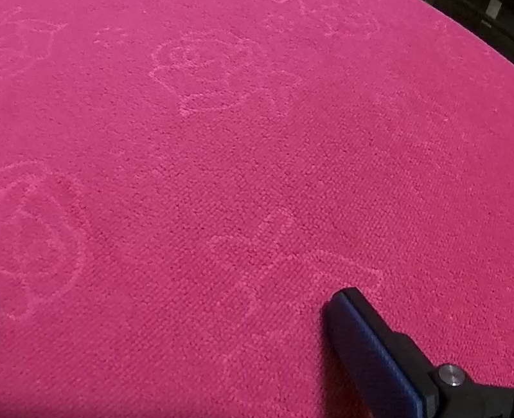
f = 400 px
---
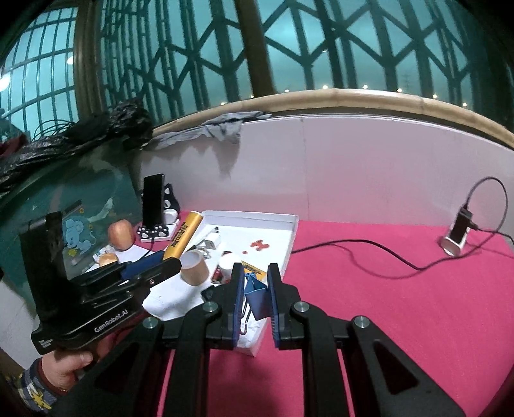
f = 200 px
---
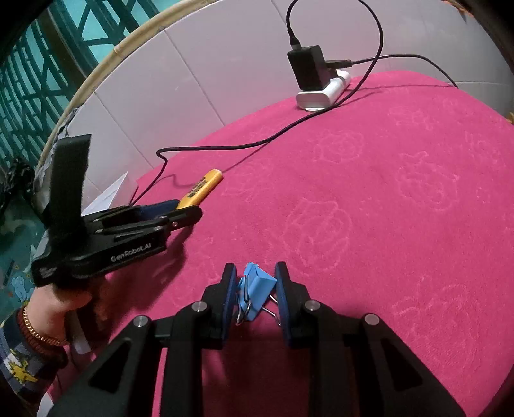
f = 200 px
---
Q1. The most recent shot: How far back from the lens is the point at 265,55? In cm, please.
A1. Close to 26.9 cm.

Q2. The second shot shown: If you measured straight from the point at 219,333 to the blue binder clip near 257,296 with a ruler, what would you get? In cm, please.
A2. Best guess: 5.3 cm.

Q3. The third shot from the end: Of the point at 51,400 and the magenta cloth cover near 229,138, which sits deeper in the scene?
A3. It would be the magenta cloth cover near 229,138.

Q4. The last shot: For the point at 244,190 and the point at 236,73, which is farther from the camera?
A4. The more distant is the point at 236,73.

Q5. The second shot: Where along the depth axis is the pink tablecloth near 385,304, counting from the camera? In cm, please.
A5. About 24.3 cm.

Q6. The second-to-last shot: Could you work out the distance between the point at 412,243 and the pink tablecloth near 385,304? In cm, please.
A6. I'd say 18.2 cm.

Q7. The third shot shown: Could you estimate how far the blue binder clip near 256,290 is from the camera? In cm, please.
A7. I'd estimate 10.9 cm.

